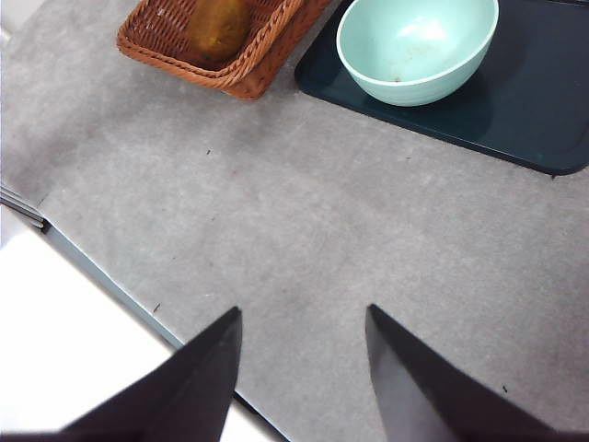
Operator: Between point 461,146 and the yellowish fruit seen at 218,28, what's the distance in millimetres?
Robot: 264 millimetres
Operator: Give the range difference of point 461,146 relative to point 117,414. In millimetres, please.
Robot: 258 millimetres
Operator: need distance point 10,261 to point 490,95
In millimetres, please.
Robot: 499 millimetres
